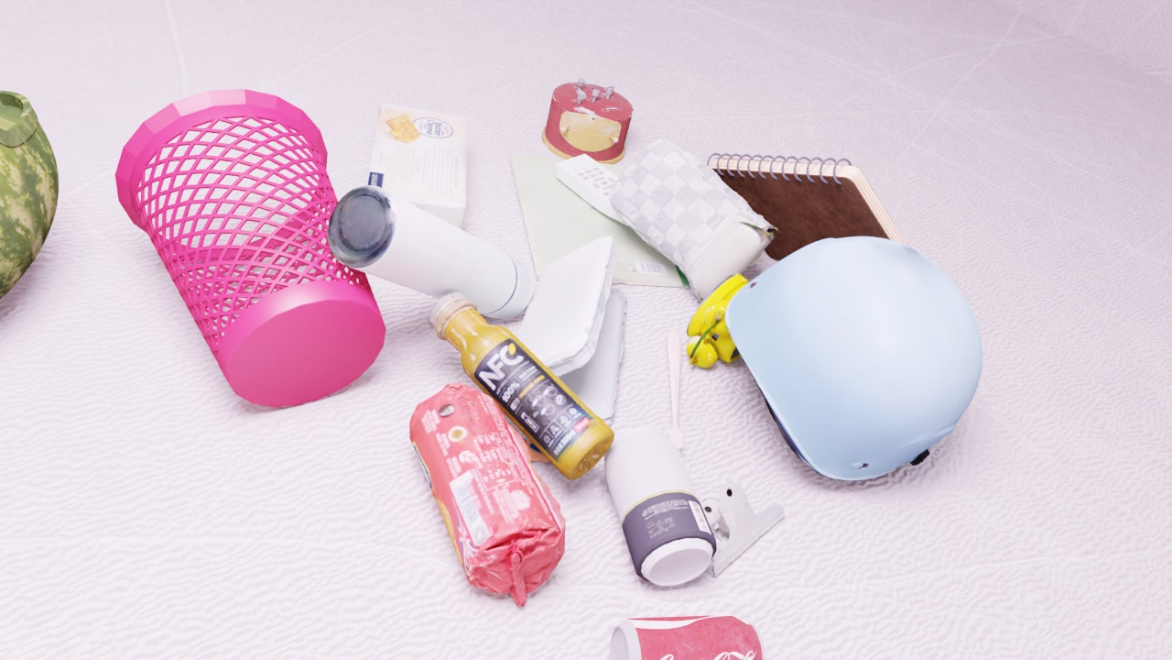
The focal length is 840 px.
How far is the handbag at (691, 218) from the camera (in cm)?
93.8
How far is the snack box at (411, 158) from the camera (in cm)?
93.7
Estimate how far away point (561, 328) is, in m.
0.77
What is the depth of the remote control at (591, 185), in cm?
102.5
